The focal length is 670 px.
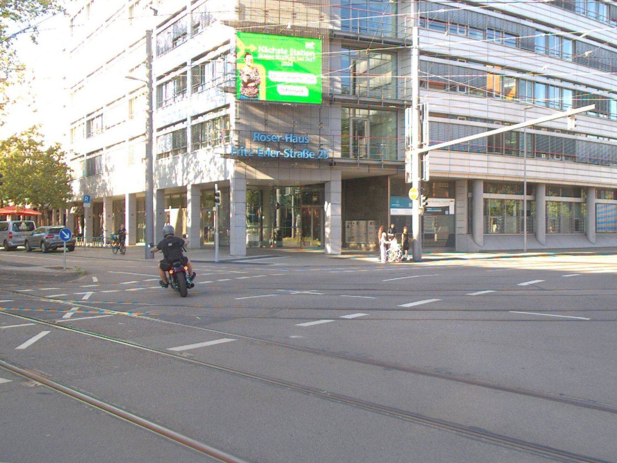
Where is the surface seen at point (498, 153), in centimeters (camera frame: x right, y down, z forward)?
(1168, -453, 4086)

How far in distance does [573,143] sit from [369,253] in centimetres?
1802

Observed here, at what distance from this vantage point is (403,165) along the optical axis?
3855cm

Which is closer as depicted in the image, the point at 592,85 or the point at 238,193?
the point at 238,193

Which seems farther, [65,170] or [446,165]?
[65,170]

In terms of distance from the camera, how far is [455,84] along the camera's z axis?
39.0 m

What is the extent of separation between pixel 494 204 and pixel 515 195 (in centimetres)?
159

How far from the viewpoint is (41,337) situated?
30.0ft

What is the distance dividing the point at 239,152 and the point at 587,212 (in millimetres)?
27124

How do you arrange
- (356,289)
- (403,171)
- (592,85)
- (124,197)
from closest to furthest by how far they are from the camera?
1. (356,289)
2. (403,171)
3. (592,85)
4. (124,197)

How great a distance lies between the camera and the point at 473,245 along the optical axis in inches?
1603

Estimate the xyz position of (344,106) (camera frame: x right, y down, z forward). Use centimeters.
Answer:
(199, -667, 3769)

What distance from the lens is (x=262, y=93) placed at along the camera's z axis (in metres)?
34.6

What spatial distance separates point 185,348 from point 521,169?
3703 centimetres

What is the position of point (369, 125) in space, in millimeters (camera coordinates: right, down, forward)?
(3491, -5754, 38205)

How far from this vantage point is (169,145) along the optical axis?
144 feet

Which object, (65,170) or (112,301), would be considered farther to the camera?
(65,170)

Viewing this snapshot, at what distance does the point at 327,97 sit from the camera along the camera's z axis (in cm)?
3675

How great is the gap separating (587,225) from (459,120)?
15.1 metres

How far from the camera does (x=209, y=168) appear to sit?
38462mm

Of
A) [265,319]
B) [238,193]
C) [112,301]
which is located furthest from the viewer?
[238,193]

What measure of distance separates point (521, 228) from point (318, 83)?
21403mm

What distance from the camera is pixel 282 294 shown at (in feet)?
47.8
